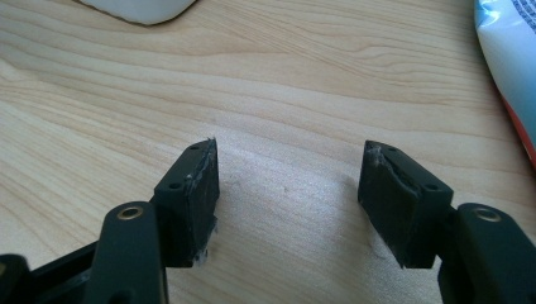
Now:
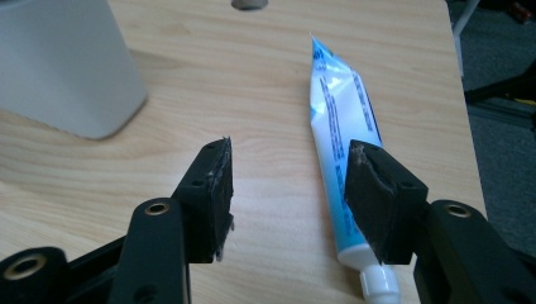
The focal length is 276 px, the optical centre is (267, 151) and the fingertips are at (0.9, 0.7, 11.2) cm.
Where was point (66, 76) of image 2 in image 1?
out of view
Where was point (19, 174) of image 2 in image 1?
[36, 59]
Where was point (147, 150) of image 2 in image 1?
[219, 46]
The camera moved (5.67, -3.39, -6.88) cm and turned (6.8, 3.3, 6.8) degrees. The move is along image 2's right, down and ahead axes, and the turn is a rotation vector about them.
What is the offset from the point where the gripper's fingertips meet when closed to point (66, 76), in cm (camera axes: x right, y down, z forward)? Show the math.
Match in image 1: out of view, so can't triangulate
Depth by eye ≈ 17.6 cm
Right of the camera ≈ -13.0 cm
Down from the camera ≈ -4.8 cm
Offset = (right, down, depth) - fingertips = (-13.0, -4.8, 17.6) - (0.9, 0.7, 11.2) = (-13.9, -5.5, 6.4) cm
Is that point where the fingertips would close? no
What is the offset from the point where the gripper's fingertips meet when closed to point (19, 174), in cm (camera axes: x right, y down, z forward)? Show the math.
Match in image 1: (36, 59)
Lens distortion: small
Corrected for the turn = (36, 59) rotated by (-6.8, -3.3, -6.8) degrees = (7, 120)
Disparity in y = 120 - 174 = -54 px
Pixels from centre = 120 - 151 = -31 px
Depth = (focal length · move down - pixels from centre · move ahead) / disparity = (276 · (-3.39) - (-31) · (-6.88)) / (-54) = (-935.64 - 213.28) / (-54) = -1148.92 / (-54) = 21.3 cm
Right of the camera ≈ -19.4 cm
Down from the camera ≈ 1.8 cm
Offset = (right, down, depth) - fingertips = (-19.4, 1.8, 21.3) - (0.9, 0.7, 11.2) = (-20.3, 1.1, 10.1) cm
Is that point where the fingertips would close? no
